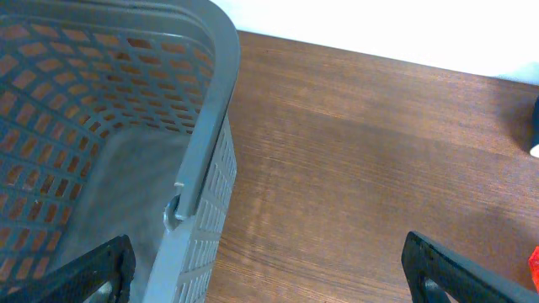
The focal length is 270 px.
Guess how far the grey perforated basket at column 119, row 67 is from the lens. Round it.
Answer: 32 centimeters
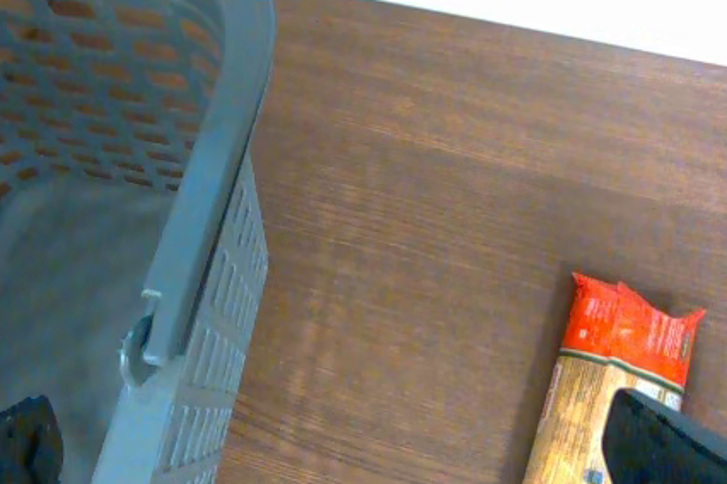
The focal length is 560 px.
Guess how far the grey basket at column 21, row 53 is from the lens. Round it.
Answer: 31 centimeters
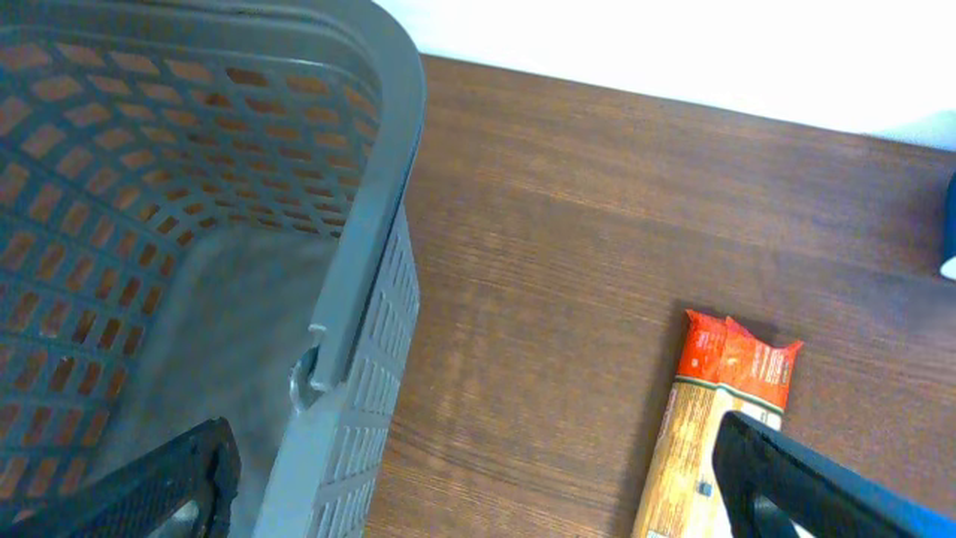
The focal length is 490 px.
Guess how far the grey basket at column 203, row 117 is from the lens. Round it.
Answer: 32 centimeters
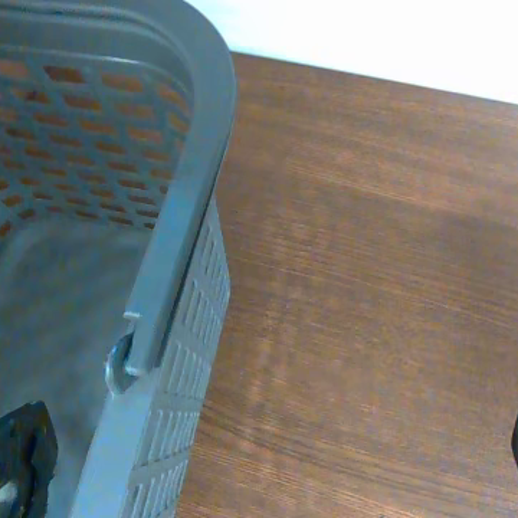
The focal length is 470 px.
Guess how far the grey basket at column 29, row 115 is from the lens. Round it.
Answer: 32 centimeters
